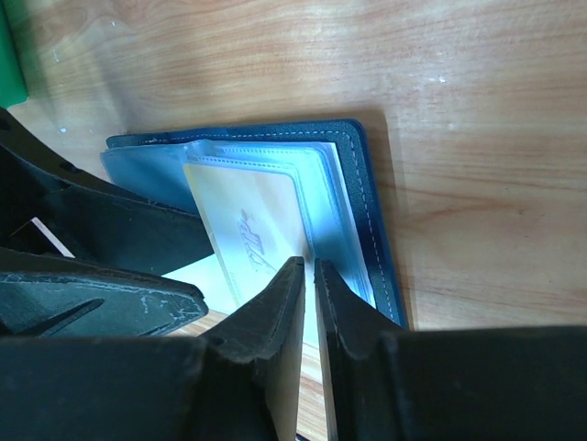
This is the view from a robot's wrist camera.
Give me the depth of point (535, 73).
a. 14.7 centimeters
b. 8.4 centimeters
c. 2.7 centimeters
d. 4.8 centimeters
b.
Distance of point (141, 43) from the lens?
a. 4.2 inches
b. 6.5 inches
b.
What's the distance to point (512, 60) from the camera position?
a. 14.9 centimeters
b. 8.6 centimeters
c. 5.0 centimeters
b.
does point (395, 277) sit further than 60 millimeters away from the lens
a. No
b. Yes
b.
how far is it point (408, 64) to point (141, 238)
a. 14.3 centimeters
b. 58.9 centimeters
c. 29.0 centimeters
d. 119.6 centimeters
a.
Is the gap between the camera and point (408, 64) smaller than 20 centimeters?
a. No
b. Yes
b.
